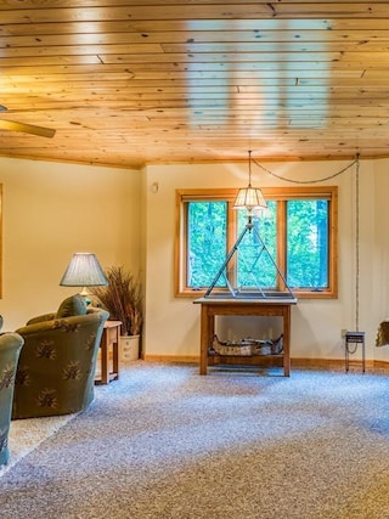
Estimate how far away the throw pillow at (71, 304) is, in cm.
348.4
